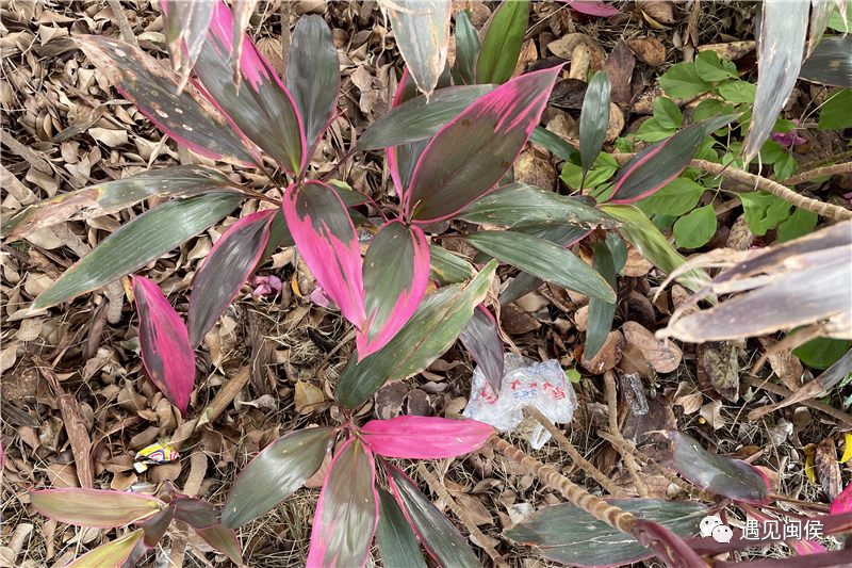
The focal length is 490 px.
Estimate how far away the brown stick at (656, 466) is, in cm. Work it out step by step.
Endpoints: (598, 430), (712, 498)
True size: about 24.4 cm
Size in the image = sqrt((712 - 598)^2 + (498 - 430)^2) = 133 px
Depth = focal length * true size / size in the image = 490 * 24.4 / 133 = 89.9 cm
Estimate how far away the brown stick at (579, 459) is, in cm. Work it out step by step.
Endpoints: (526, 406), (620, 497)
True size: about 23.7 cm
Size in the image = sqrt((620 - 526)^2 + (497 - 406)^2) = 131 px
Depth = focal length * true size / size in the image = 490 * 23.7 / 131 = 88.6 cm
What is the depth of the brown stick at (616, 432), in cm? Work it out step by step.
Endpoints: (603, 373), (641, 496)
True size: about 26.0 cm
Size in the image = sqrt((641 - 603)^2 + (496 - 373)^2) = 129 px
Depth = focal length * true size / size in the image = 490 * 26.0 / 129 = 98.8 cm
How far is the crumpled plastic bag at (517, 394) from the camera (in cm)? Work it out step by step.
Endpoints: (474, 370), (572, 417)
True size: about 23.8 cm
Size in the image = sqrt((572 - 474)^2 + (417 - 370)^2) = 109 px
Depth = focal length * true size / size in the image = 490 * 23.8 / 109 = 107.0 cm
